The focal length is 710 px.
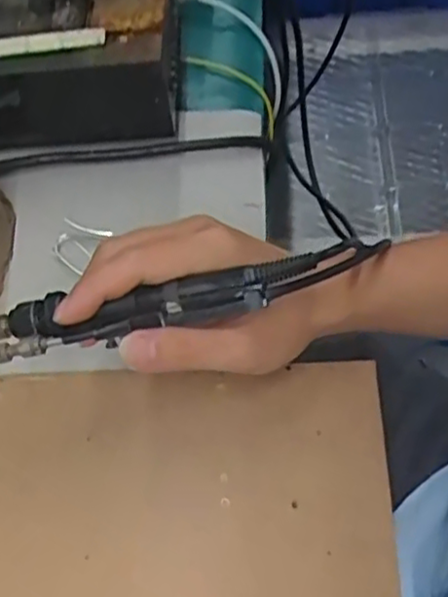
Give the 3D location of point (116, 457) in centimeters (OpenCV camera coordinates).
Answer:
(-5.9, 8.8, 38.3)

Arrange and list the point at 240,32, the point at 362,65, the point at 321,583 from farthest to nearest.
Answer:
the point at 362,65
the point at 240,32
the point at 321,583

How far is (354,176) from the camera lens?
101.6cm

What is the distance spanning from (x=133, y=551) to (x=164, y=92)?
0.26 m

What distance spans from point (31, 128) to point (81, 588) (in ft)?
0.89

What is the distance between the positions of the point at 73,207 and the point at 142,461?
16.0 cm

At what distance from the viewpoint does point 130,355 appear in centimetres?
32.5

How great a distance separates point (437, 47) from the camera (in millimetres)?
1177

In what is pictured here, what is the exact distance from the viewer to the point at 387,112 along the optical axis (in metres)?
1.04

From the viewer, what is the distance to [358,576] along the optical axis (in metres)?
0.36

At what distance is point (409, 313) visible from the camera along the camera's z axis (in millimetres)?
408

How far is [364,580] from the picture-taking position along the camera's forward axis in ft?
1.18

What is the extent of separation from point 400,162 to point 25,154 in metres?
0.70

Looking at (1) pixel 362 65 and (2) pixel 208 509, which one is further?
(1) pixel 362 65

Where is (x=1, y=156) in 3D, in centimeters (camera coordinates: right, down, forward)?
(-14.2, -9.0, 44.7)

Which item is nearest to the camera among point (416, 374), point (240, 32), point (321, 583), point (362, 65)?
point (321, 583)

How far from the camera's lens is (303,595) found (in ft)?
1.18

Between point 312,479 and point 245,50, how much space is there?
0.969ft

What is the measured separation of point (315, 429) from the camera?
391 millimetres

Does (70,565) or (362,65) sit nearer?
(70,565)

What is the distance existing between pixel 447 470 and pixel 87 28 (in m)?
0.40

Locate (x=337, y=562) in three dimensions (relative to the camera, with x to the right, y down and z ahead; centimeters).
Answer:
(5.9, 13.8, 36.5)
